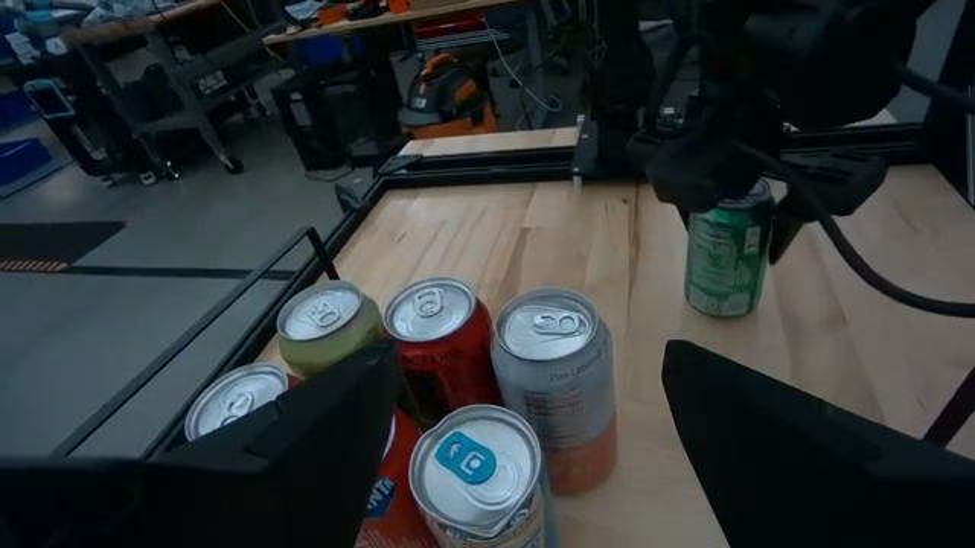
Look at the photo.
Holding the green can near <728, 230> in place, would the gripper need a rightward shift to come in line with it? yes
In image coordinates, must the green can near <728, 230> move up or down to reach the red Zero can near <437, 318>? down
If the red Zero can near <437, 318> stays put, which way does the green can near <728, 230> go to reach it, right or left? left
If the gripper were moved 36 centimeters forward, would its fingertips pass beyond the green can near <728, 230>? yes
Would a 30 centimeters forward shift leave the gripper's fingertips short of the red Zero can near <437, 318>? no
